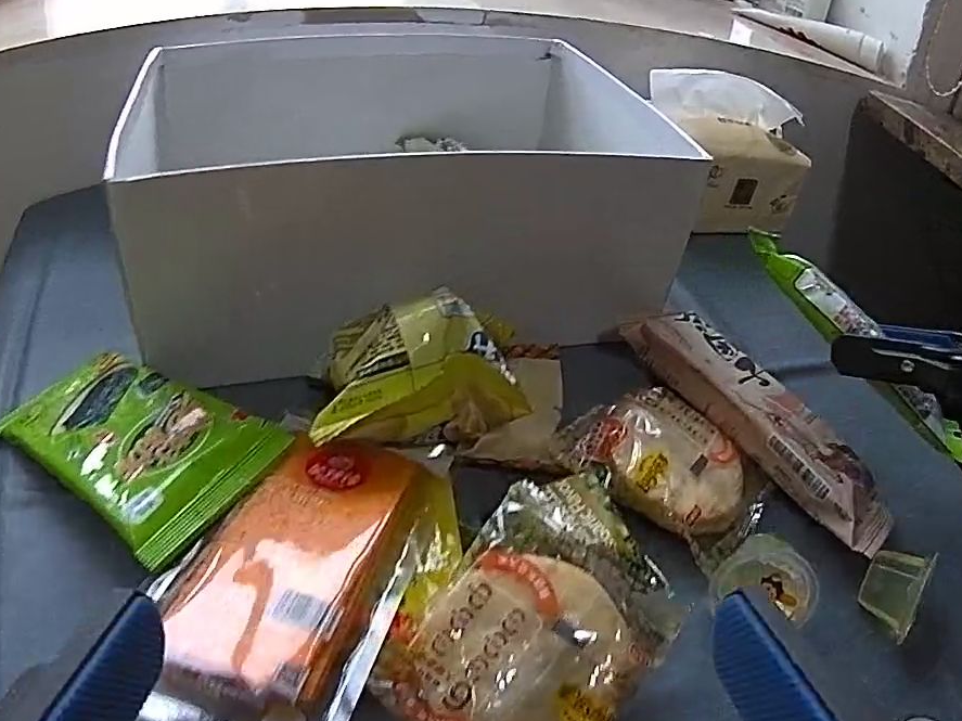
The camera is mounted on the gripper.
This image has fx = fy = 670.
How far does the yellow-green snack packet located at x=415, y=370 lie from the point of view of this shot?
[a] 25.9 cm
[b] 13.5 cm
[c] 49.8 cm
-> [a]
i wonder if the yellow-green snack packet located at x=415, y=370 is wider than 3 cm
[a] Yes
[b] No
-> [a]
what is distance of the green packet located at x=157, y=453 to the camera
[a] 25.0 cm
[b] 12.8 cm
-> [a]
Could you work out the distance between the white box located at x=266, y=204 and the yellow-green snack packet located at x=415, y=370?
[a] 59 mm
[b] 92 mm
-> [b]
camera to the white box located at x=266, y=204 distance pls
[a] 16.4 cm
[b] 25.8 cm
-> [b]
